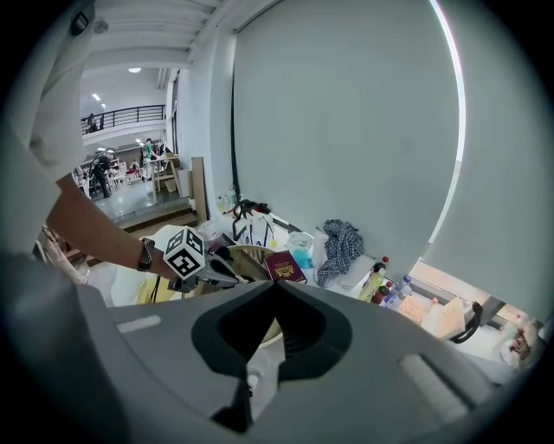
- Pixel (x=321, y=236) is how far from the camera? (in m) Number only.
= 0.722
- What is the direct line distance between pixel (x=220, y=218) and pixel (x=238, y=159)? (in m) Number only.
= 0.715
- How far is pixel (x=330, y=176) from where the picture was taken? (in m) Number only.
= 0.690
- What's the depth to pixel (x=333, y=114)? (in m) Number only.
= 0.548
